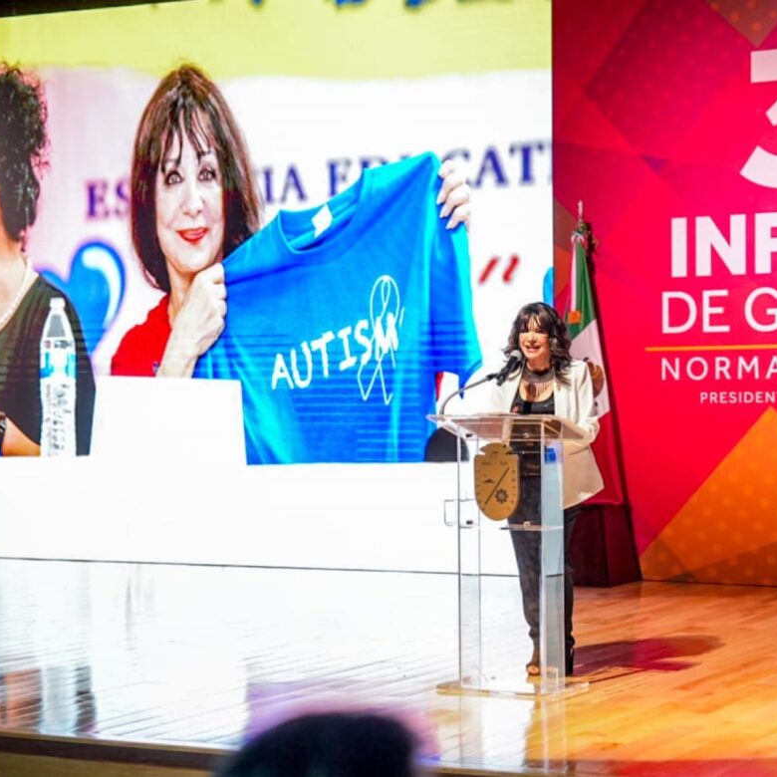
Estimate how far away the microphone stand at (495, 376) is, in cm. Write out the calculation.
Opposite edges: (437, 414), (522, 356)
Physical size parallel to the image plane ≈ 34.8 cm
Apparent size = √((522 - 437)² + (414 - 356)²) = 103 px
Focal length ≈ 1620 px
Depth = focal length × physical size / apparent size = 1620 × 34.8 / 103 = 547.3 cm
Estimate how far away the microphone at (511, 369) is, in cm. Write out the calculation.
Opposite edges: (519, 350), (498, 385)
Physical size parallel to the image plane ≈ 14.0 cm
Apparent size = √((519 - 498)² + (385 - 350)²) = 41 px
Depth = focal length × physical size / apparent size = 1620 × 14.0 / 41 = 553.2 cm
